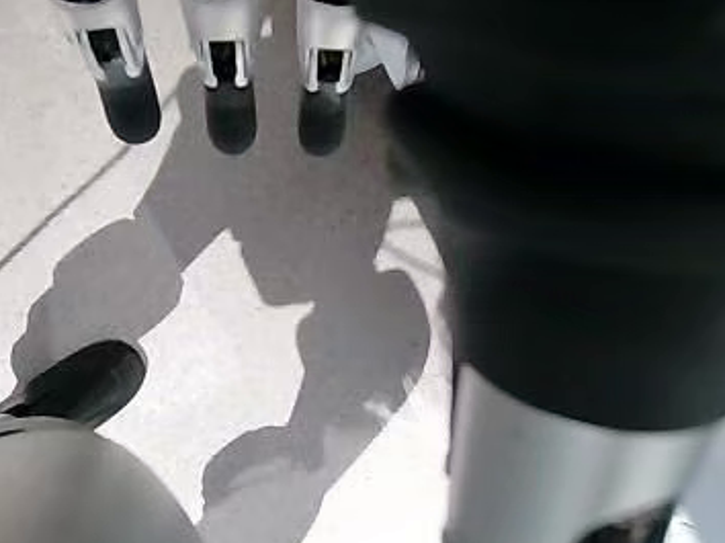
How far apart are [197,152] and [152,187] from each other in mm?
62

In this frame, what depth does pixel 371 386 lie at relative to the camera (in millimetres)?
681

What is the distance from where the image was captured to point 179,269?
610 mm

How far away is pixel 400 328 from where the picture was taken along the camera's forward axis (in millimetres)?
702

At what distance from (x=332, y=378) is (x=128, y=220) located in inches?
10.56

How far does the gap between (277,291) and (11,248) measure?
262mm

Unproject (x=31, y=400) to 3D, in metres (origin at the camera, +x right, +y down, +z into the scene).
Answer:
(-0.277, 0.108, 0.485)

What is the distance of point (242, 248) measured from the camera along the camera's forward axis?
2.104 ft

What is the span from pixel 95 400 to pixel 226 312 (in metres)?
0.16

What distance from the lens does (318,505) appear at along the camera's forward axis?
637mm

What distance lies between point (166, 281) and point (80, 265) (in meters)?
0.08

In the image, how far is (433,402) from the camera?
708 millimetres

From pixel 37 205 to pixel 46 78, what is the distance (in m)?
0.13

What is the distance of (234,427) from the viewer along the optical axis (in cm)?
60.9

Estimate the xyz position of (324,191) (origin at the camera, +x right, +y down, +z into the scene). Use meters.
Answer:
(-0.043, -0.086, 0.683)

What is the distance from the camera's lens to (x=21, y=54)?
57.6 centimetres

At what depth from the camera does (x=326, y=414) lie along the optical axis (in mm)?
656

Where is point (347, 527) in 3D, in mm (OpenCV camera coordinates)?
(-17, 269, 647)
